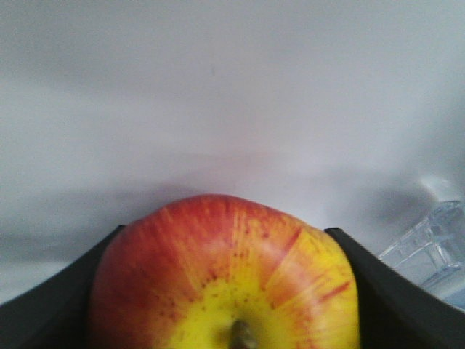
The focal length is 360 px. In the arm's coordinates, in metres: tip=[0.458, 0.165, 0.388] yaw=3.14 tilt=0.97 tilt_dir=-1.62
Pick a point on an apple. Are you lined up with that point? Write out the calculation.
Apple: pixel (215, 272)
Spot straight below the gripper: (231, 251)
Offset right in the picture ≈ -0.007 m
Offset up in the picture ≈ -0.017 m
Picture right, in the arm's axes = (cos(yaw), sin(yaw)) = (cos(3.14), sin(3.14)) = (-1.000, 0.002)
Picture up, in the arm's axes = (-sin(yaw), cos(yaw)) = (-0.002, -1.000)
Move = offset right * picture right + offset up * picture up = -0.007 * (-1.000, 0.002) + (-0.017) * (-0.002, -1.000) = (0.007, 0.017) m
New position = tip + move = (0.458, 0.165) + (0.007, 0.017) = (0.465, 0.182) m
Distance to move = sqrt(0.007^2 + 0.017^2) = 0.018 m
Lined up (within 0.02 m)? 0.018 < 0.02, so yes
